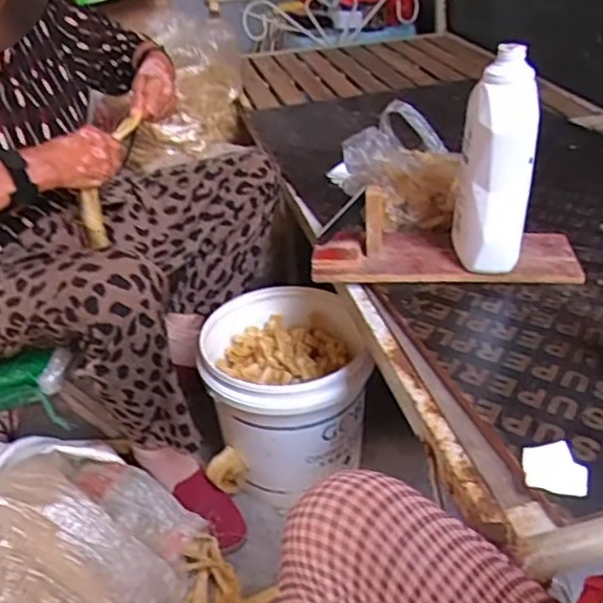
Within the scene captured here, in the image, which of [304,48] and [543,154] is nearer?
[543,154]

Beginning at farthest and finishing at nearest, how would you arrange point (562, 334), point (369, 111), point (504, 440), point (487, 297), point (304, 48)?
point (304, 48) > point (369, 111) > point (487, 297) > point (562, 334) > point (504, 440)

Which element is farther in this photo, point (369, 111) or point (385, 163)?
point (369, 111)

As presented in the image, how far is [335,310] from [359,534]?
2.134 feet

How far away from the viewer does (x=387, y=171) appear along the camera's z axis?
0.95 m

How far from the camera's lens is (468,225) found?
2.620ft

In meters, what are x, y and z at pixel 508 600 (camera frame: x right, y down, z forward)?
(0.137, 0.198, 0.419)

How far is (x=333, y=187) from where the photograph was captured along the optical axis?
1.10 metres

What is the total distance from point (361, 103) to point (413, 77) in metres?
0.36

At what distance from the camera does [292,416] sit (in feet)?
2.88

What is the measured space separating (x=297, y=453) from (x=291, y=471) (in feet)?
0.14

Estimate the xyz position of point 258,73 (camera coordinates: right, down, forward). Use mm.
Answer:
(-118, -624, 1706)

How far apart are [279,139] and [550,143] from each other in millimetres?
548

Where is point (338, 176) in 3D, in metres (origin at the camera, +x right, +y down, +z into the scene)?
(0.066, -0.225, 1.123)

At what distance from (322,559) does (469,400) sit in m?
0.27

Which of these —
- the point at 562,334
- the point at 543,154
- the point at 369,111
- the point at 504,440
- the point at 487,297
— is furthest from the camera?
the point at 369,111

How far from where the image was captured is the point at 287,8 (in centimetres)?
209.5

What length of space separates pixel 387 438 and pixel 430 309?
362mm

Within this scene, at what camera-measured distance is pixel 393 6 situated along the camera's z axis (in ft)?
7.07

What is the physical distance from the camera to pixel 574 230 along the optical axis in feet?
3.12

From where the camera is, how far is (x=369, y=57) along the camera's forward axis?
1.94m

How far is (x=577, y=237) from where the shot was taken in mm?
936
